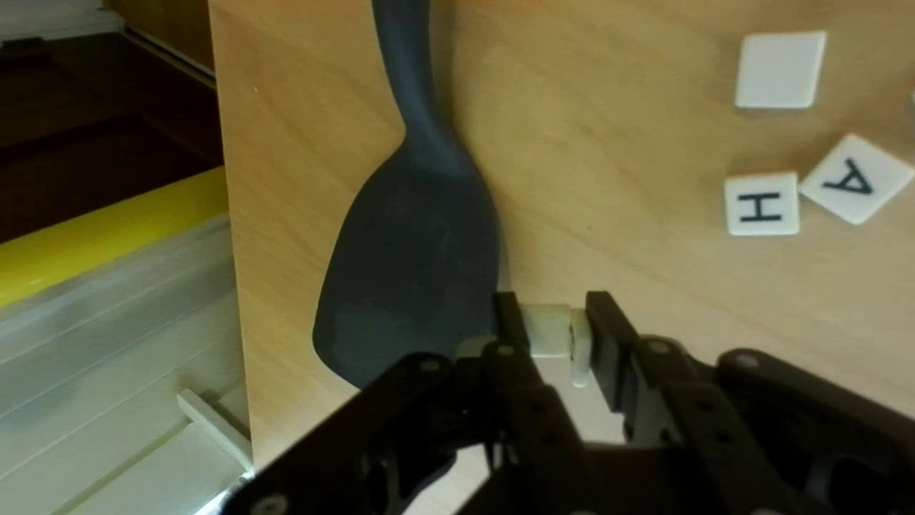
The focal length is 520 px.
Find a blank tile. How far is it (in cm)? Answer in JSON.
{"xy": [781, 71], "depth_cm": 14.1}
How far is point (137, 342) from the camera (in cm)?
83.6
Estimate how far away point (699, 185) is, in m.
0.168
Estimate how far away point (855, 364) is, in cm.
16.8
